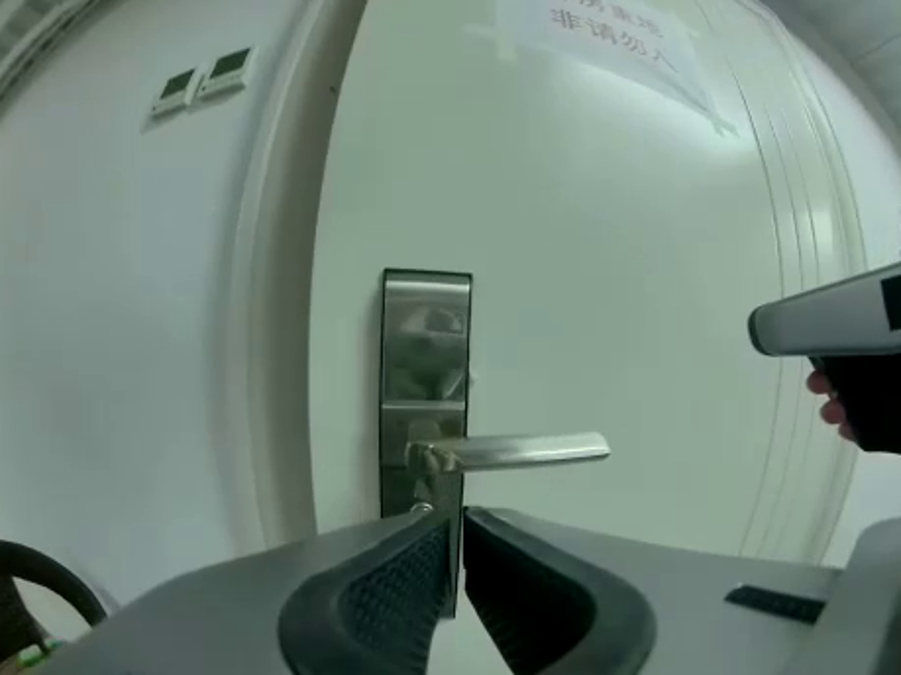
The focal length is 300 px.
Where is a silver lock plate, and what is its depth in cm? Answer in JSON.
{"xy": [424, 358], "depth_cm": 22.1}
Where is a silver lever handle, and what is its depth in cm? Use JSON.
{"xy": [525, 450], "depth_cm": 17.9}
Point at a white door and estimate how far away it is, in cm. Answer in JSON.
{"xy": [672, 220], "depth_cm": 25.2}
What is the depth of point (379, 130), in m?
0.216
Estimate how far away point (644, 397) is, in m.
0.257
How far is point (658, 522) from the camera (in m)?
0.271
